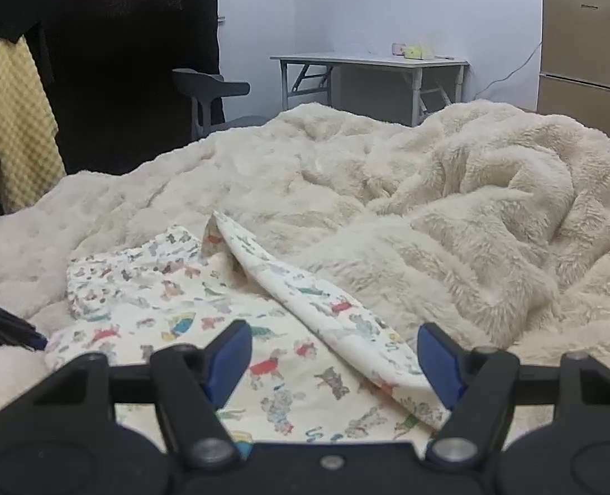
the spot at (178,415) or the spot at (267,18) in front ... the spot at (178,415)
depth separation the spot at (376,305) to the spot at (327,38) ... 200 cm
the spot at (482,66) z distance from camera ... 164 cm
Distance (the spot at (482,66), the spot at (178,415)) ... 197 cm
